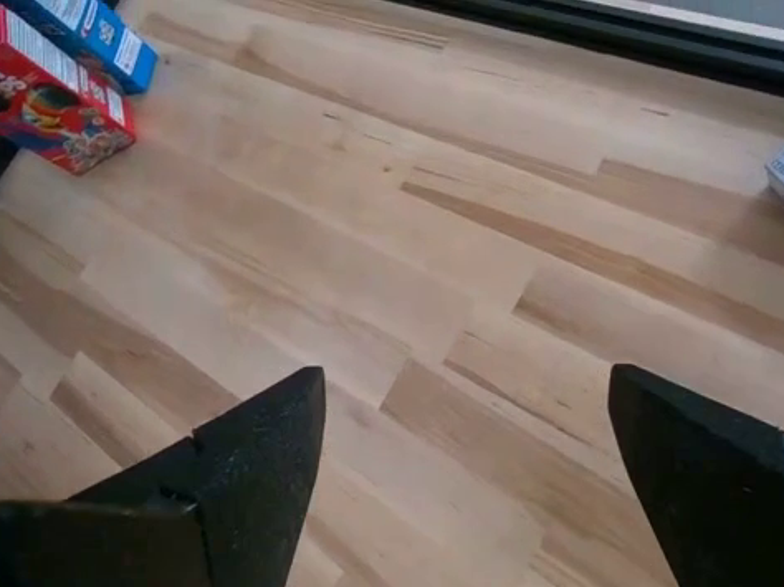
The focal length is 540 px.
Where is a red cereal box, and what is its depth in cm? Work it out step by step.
Pixel: (65, 119)
Endpoints: (3, 135), (65, 55)
Span in the image = sqrt((65 - 3)**2 + (135 - 55)**2) = 101 px
True span ~ 8.3 cm
Depth = focal length * true span / span in the image = 540 * 8.3 / 101 = 44.4 cm
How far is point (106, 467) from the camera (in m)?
0.387
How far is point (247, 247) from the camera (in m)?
0.404
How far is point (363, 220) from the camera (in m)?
0.379
